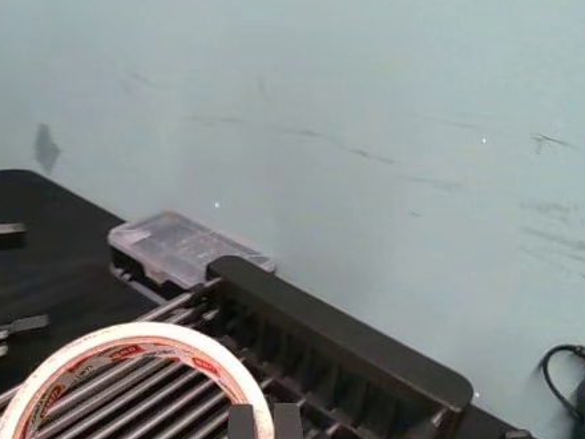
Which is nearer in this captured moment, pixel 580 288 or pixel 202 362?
pixel 202 362

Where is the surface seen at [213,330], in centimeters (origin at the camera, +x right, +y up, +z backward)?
(-6.7, -9.4, -43.6)

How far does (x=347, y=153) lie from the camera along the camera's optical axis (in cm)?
42.7

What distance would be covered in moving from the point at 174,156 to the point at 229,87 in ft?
0.387

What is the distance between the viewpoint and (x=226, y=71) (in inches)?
18.96

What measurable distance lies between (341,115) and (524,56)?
136mm

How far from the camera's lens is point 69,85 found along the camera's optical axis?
2.129 feet

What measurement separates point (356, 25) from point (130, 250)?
0.288 metres

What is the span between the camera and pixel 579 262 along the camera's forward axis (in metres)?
0.343

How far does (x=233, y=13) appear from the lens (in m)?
0.456

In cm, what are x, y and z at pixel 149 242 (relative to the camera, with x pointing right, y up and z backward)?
(-14.3, -2.3, -51.5)

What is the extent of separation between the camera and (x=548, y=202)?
34.5cm

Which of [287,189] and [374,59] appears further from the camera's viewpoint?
[287,189]

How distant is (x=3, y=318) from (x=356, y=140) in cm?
36.0

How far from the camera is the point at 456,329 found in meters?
0.414

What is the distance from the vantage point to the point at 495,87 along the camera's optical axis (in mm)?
344

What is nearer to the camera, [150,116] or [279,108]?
[279,108]
